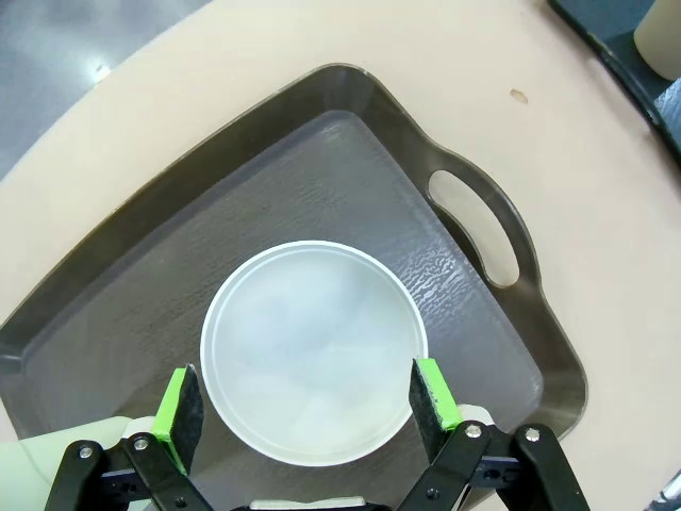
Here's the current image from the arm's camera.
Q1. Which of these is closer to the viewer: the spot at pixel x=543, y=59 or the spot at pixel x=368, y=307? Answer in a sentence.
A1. From the camera's viewpoint, the closer of the spot at pixel x=543, y=59 and the spot at pixel x=368, y=307 is the spot at pixel x=368, y=307.

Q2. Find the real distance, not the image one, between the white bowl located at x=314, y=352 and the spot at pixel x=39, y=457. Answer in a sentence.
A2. The straight-line distance between the white bowl located at x=314, y=352 and the spot at pixel x=39, y=457 is 17 cm.

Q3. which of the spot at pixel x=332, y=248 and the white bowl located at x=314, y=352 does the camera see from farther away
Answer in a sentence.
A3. Of the spot at pixel x=332, y=248 and the white bowl located at x=314, y=352, the camera is farther from the white bowl located at x=314, y=352.

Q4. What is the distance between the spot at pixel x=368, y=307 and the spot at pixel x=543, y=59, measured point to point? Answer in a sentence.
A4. Taking depth into account, the spot at pixel x=368, y=307 and the spot at pixel x=543, y=59 are 25 cm apart.

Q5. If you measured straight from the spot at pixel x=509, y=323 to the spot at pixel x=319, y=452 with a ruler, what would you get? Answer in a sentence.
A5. The 3D distance between the spot at pixel x=509, y=323 and the spot at pixel x=319, y=452 comes to 14 cm.

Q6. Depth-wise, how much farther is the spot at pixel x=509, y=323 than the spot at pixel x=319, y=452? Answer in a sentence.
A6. Depth-wise, the spot at pixel x=509, y=323 exceeds the spot at pixel x=319, y=452 by 5 cm.

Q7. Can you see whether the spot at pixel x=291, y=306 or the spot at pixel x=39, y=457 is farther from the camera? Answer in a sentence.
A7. Of the two, the spot at pixel x=291, y=306 and the spot at pixel x=39, y=457, the farther is the spot at pixel x=291, y=306.

